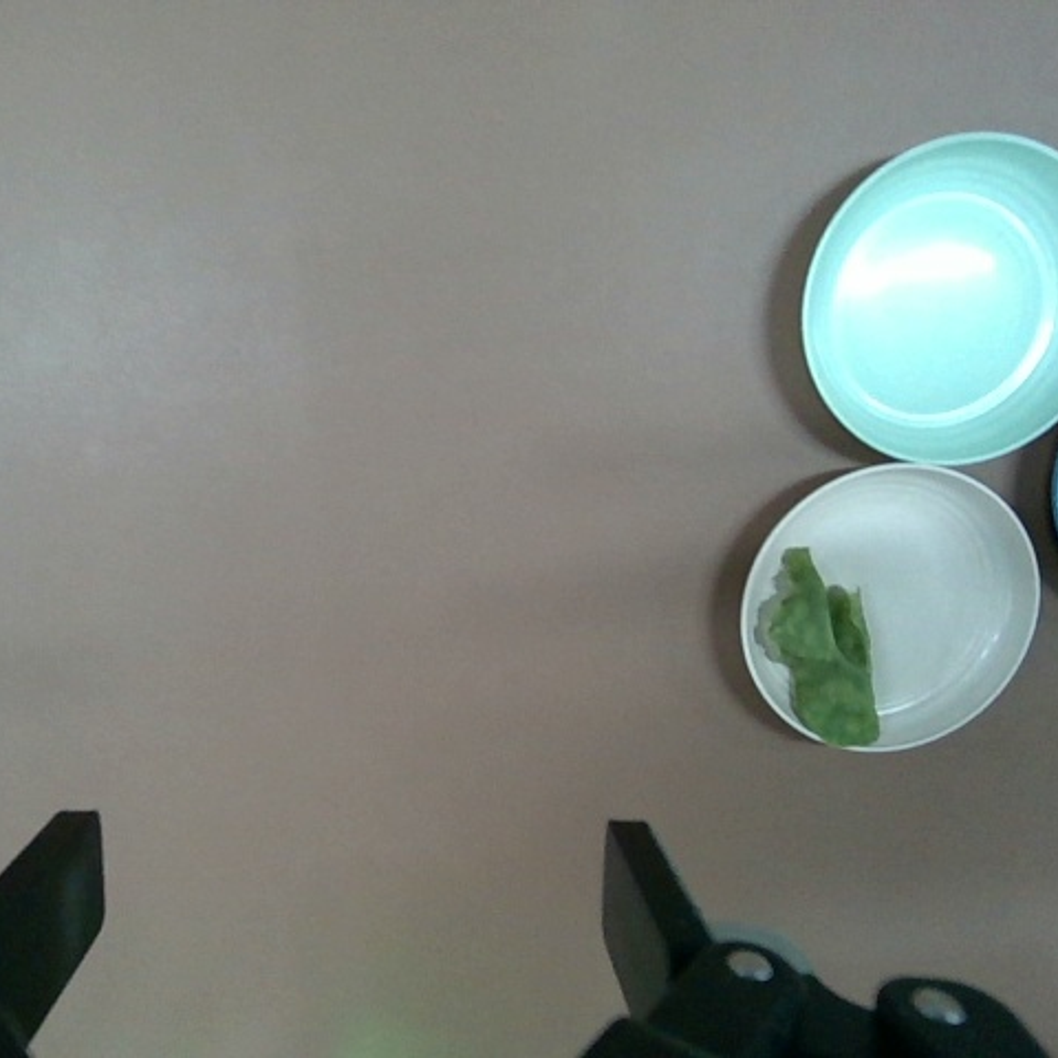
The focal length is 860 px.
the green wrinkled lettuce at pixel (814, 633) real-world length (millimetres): 131
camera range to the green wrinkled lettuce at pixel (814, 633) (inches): 21.8
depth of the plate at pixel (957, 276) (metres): 0.539
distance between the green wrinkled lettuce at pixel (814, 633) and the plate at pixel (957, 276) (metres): 0.245
